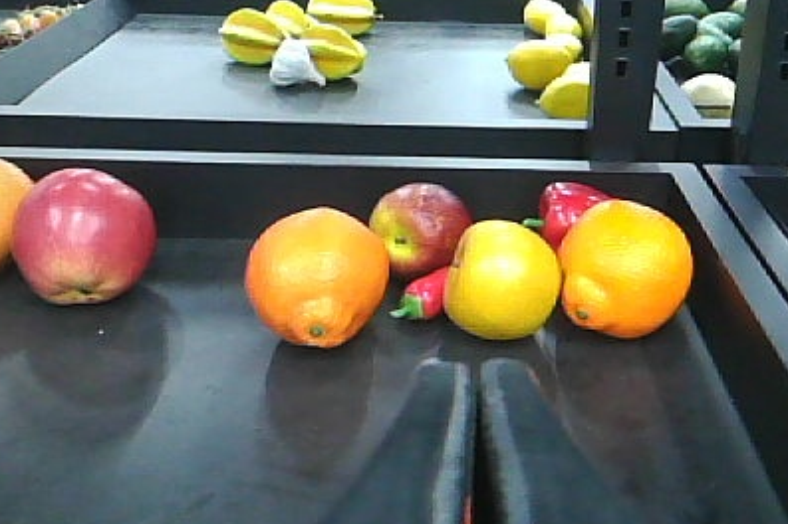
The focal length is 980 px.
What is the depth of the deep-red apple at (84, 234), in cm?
69.3
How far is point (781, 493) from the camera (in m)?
0.536
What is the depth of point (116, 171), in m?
0.800
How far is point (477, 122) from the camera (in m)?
0.913
